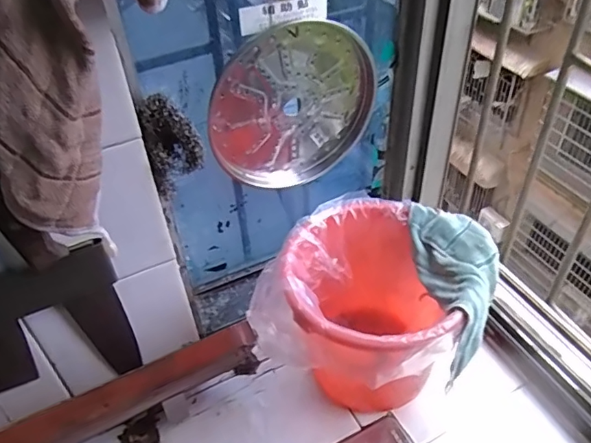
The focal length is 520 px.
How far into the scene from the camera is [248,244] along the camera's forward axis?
0.784 meters

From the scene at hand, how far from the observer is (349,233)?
675 millimetres

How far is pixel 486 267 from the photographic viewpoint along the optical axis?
56.5 centimetres

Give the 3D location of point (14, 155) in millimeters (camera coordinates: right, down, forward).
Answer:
(-193, -46, 374)

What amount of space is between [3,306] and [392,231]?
1.412 ft

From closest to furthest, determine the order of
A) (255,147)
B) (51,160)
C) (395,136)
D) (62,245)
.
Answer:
(51,160) < (62,245) < (255,147) < (395,136)

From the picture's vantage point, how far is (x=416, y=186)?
33.64 inches

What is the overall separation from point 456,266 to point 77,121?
16.26 inches

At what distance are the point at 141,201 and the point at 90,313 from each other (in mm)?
129

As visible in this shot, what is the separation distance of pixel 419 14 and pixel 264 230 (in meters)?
0.366

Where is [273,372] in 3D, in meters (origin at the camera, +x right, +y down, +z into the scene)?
(-0.029, 0.203, 0.705)

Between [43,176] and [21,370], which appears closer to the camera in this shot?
[43,176]

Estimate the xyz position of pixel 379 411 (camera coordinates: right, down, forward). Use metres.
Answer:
(0.107, 0.240, 0.648)

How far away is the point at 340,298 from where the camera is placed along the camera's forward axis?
725mm

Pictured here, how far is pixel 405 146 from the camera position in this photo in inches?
30.93

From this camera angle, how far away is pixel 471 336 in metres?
0.551

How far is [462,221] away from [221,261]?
0.355 m

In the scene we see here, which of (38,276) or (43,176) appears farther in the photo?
(38,276)

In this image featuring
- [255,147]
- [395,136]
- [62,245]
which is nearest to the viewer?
[62,245]

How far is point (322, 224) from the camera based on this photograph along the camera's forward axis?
0.640m

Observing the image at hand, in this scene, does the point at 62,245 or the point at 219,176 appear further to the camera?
the point at 219,176

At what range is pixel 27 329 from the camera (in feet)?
1.695

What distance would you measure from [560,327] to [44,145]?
65.2 centimetres
